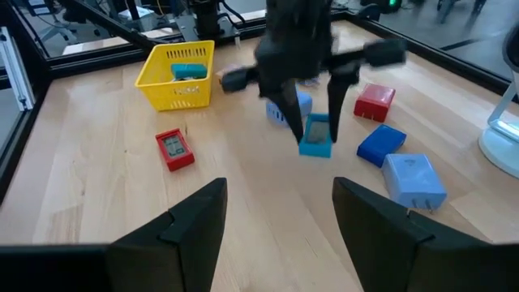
In a 180-degree rotated copy of this photo, is the gripper to the right of the light blue block @ column 413, row 180? Answer: yes
After a quarter turn clockwise of the image, which of the red block @ column 373, row 100 or the light blue block @ column 413, row 180 lies closer to the right edge? Answer: the red block
